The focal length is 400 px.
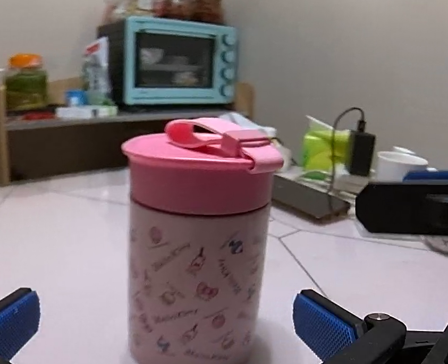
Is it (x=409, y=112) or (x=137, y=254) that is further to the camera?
(x=409, y=112)

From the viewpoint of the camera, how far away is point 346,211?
52.4 centimetres

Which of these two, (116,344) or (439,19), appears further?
(439,19)

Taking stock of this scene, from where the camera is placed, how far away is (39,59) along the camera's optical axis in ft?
3.60

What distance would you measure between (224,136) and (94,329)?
0.542 feet

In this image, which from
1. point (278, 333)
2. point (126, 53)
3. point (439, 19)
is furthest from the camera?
point (126, 53)

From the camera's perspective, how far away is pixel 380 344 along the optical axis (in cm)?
8.5

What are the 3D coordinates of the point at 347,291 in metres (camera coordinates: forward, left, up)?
(0.332, -0.112, -0.095)

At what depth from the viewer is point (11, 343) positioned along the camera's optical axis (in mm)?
105

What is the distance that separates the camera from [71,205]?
50.0cm

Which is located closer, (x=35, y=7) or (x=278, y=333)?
(x=278, y=333)

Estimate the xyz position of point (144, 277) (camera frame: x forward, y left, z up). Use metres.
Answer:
(0.206, 0.042, -0.051)

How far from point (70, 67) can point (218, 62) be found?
52.3 centimetres

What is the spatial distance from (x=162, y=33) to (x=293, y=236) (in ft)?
3.16

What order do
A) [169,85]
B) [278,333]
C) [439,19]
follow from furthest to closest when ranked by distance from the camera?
[169,85], [439,19], [278,333]

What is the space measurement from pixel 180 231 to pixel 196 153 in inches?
1.54

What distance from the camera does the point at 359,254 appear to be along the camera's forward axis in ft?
1.35

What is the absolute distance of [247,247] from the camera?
0.674ft

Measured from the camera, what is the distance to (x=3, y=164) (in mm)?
889

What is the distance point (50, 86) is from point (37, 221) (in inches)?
38.46

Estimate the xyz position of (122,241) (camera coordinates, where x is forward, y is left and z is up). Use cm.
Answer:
(40.5, 10.6, -6.2)

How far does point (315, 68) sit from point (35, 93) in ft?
2.83

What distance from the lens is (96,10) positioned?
1.30m
